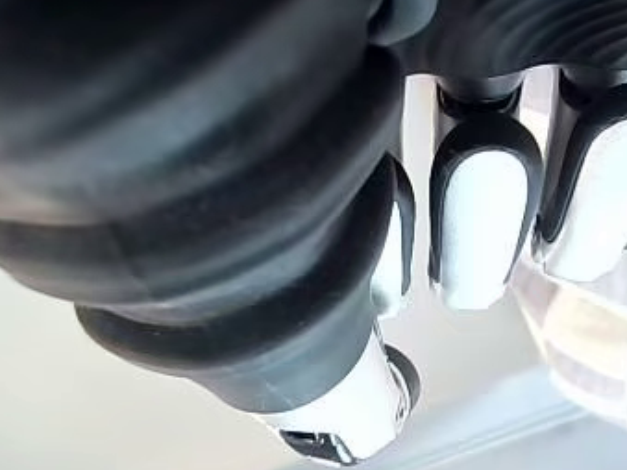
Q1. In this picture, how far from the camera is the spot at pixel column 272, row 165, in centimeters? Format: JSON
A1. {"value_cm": 6.2}

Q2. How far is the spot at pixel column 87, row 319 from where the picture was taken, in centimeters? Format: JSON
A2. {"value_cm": 7.8}

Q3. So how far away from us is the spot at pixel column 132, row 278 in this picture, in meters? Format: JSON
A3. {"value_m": 0.066}

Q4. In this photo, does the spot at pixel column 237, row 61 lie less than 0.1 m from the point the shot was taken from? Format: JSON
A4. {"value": true}

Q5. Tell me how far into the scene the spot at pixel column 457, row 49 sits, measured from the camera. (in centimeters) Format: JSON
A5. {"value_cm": 8.5}

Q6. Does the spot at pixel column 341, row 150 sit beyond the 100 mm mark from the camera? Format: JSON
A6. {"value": false}

